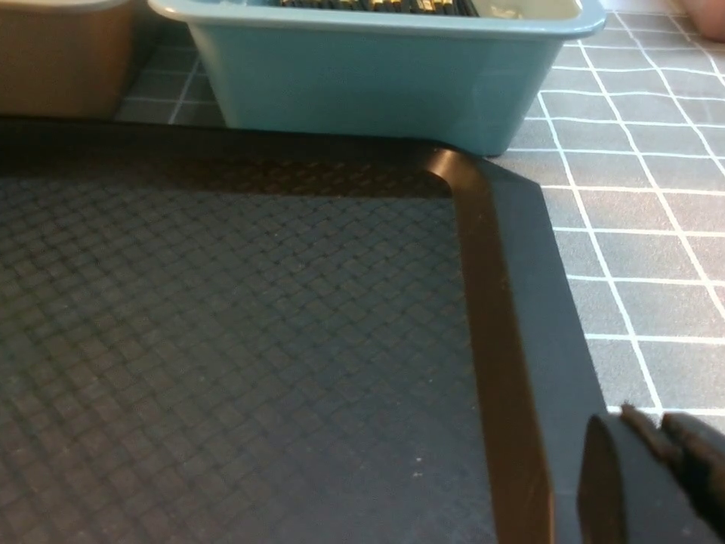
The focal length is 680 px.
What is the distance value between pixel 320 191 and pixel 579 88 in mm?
228

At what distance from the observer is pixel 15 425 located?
10.03 inches

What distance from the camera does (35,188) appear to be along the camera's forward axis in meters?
0.36

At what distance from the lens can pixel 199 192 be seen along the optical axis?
36.3cm

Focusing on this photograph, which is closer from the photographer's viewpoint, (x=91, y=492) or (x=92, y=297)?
(x=91, y=492)

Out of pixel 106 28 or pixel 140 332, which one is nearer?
pixel 140 332

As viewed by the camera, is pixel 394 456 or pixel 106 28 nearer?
pixel 394 456

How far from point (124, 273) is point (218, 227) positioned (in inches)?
1.98

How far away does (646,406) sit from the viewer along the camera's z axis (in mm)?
271

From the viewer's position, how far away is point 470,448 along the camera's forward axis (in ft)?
0.81

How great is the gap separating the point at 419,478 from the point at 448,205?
0.16 metres

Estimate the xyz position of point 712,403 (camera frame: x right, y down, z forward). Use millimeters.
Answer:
(142, 53, 273)

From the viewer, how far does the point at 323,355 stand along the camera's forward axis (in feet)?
0.92

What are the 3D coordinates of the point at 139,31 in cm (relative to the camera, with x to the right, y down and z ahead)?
(-13.2, -14.3, 41.9)

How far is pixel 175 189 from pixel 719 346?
0.899 ft

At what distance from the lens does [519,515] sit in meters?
0.22

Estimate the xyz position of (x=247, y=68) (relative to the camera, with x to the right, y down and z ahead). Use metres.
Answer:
(-0.058, -0.103, 0.353)

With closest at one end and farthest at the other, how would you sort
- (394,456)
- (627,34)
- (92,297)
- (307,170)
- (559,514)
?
(559,514), (394,456), (92,297), (307,170), (627,34)

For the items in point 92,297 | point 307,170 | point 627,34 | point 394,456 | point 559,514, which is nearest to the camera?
point 559,514

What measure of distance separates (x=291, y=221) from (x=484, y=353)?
12.5 centimetres

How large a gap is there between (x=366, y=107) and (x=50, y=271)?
7.02 inches

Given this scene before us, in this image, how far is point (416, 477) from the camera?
0.24 meters

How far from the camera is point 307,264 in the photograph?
0.32 meters
